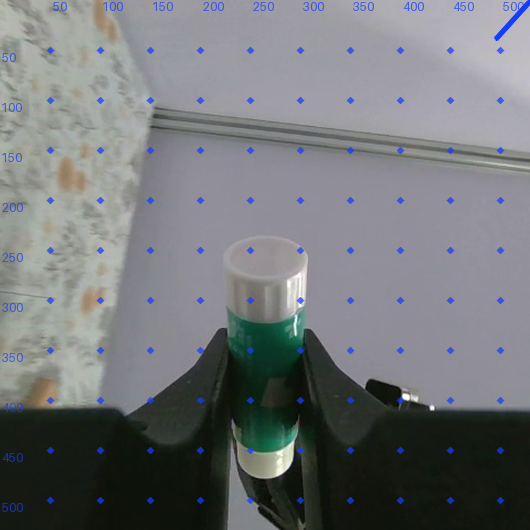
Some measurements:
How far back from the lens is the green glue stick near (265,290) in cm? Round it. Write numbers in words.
Eleven centimetres
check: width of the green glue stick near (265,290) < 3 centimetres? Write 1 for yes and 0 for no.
1
